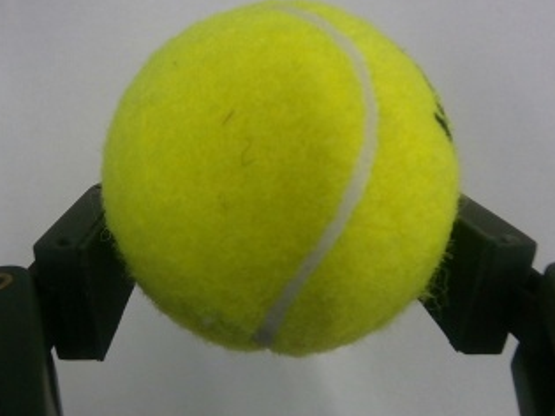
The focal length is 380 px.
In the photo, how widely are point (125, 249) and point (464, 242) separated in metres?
0.068

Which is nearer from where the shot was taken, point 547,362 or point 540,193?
point 547,362

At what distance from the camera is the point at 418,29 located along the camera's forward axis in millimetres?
236

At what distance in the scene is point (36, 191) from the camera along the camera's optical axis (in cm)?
20.0

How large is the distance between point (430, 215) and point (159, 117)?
4.6 cm

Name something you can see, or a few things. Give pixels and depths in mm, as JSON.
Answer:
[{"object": "ball", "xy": [281, 173], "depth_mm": 55}]

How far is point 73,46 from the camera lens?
21.7 cm

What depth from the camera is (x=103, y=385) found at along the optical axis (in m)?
0.187

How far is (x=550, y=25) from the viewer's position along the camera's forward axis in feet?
0.793

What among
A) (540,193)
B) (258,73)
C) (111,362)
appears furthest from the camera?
(540,193)

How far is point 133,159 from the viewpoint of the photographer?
60 mm

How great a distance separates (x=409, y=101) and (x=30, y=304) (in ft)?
0.233

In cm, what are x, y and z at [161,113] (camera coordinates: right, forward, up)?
(-1.9, 5.9, 1.5)

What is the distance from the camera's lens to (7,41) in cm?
21.5

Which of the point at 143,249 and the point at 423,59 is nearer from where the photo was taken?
the point at 143,249

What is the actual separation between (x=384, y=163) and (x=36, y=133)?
217mm

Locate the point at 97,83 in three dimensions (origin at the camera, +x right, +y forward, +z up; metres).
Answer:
(-0.105, 0.214, 0.073)

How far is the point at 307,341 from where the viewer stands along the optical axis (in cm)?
6.2
